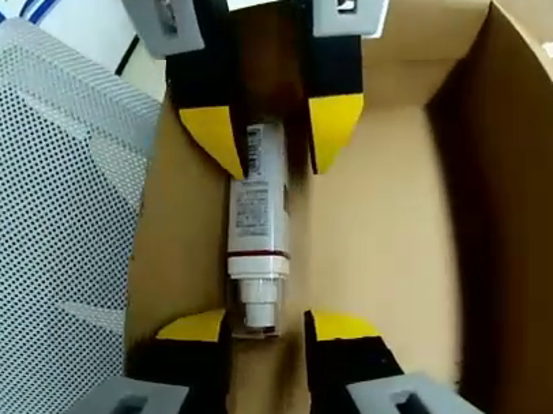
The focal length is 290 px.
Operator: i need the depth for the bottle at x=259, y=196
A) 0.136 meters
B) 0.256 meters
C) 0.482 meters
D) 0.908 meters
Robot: A)
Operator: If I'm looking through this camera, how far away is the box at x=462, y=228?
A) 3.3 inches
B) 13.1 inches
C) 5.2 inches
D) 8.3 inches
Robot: C)
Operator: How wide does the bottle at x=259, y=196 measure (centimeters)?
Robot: 2.7 centimeters
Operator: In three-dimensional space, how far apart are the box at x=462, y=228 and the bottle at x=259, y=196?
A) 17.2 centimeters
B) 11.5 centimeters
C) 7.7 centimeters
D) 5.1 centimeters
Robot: B)
